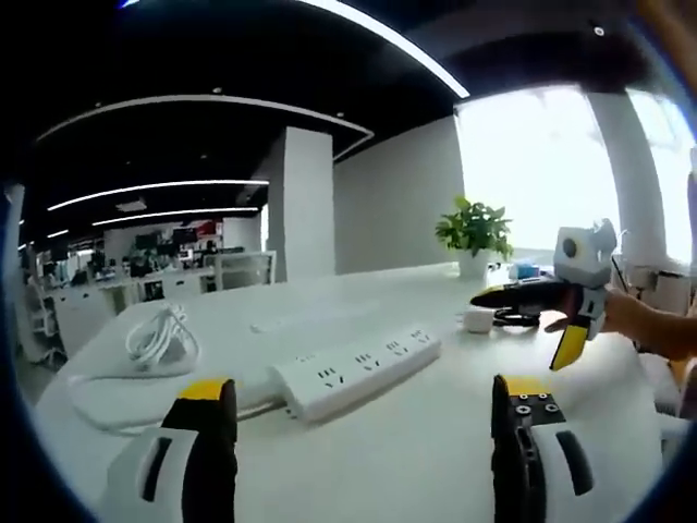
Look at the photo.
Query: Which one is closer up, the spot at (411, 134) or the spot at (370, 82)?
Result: The spot at (370, 82), by the look of it.
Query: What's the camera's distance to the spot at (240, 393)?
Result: Looks like 0.20 m.
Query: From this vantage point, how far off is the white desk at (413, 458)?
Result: It's roughly 0.12 m from the lens.
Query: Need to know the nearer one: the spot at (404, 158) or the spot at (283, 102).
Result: Should be the spot at (283, 102).
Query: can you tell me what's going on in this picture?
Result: a gripper faces a white table in an office with a power strip and a potted plant on it, while a hand at the right holds another gripper near a white plug with a black cable.
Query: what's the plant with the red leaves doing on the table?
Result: its leaves are green, and it's just sitting in a pot
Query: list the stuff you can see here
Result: power strip, white cable, potted plant, grippers, hand, table, windows, ceiling lights
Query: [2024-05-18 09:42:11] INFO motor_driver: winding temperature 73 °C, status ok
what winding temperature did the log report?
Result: 73 °C
